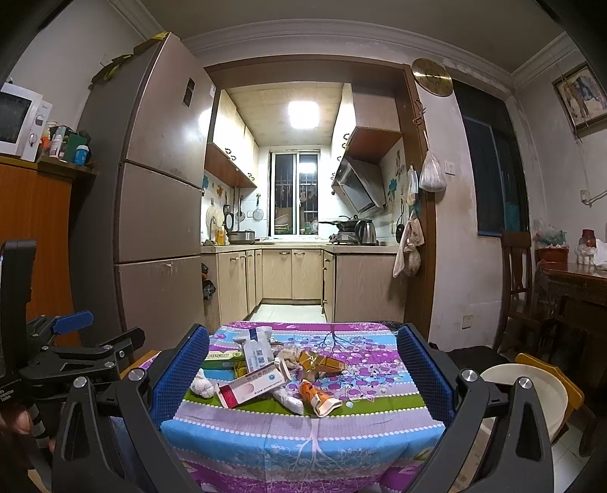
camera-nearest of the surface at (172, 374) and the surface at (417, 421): the surface at (172, 374)
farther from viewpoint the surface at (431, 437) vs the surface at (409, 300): the surface at (409, 300)
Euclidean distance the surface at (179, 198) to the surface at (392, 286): 54.4in
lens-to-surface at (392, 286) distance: 59.3in
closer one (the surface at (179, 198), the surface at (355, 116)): the surface at (179, 198)
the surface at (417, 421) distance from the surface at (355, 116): 69.3in
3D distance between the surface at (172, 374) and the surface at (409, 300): 62.7in
